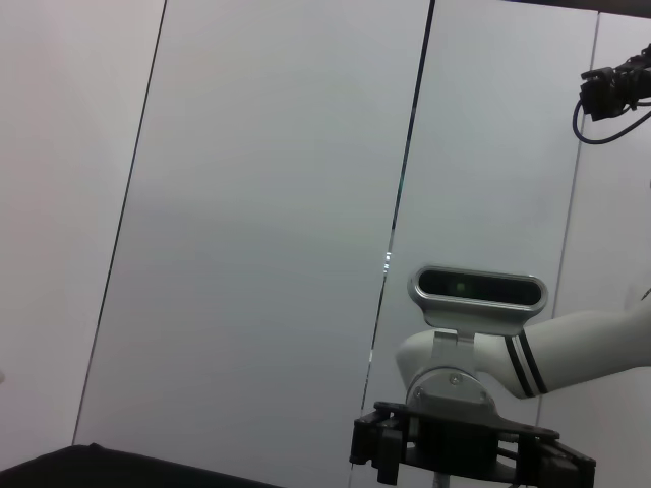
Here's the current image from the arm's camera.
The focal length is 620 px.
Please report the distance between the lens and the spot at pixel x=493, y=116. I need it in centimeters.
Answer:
128.8 centimeters
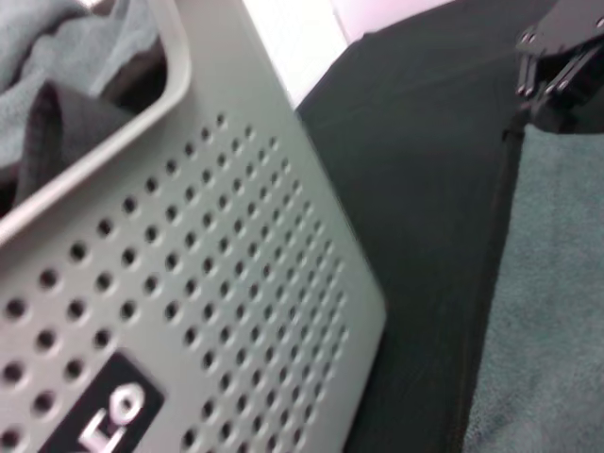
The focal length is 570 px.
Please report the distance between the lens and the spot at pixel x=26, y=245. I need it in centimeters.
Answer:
12.5 centimeters
